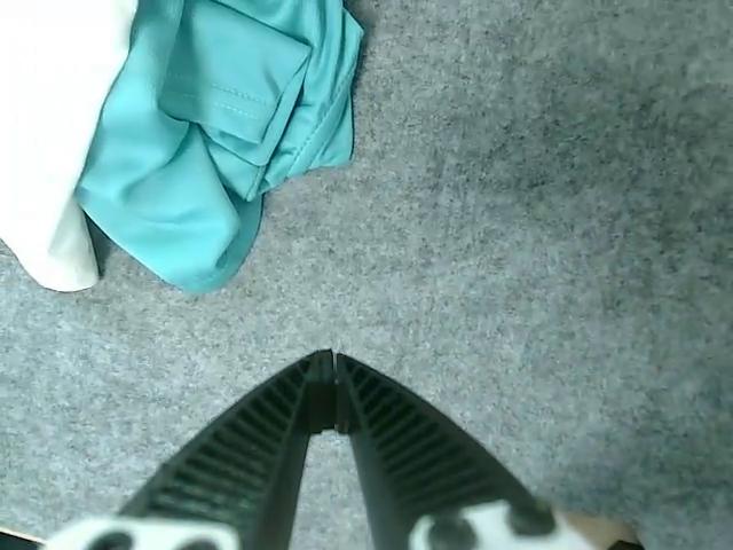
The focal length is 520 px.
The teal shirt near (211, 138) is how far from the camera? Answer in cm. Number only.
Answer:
21.6
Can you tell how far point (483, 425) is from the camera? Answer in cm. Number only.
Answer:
24.8
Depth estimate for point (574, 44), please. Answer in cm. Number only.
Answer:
21.9
